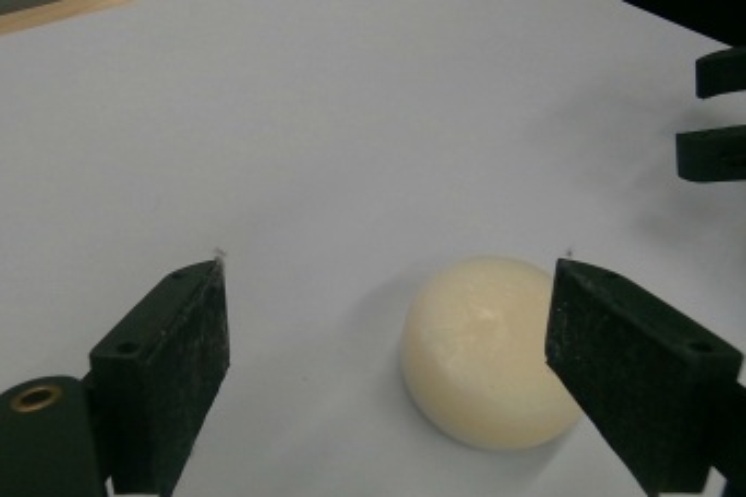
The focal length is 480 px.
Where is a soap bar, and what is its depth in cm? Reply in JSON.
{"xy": [484, 388], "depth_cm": 14.8}
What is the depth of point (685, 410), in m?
0.07
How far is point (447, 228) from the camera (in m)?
0.23
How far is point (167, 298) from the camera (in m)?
0.08
